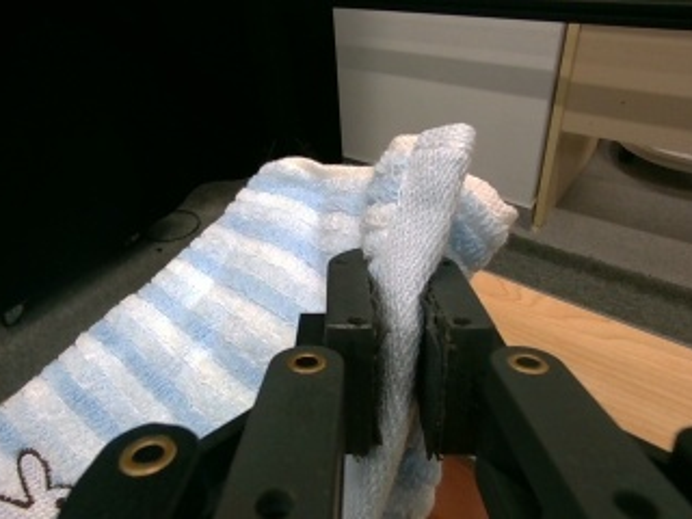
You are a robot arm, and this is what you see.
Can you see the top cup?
no

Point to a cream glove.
I don't see any cream glove in this image.

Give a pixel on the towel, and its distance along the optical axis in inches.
(158, 349), 5.2 in

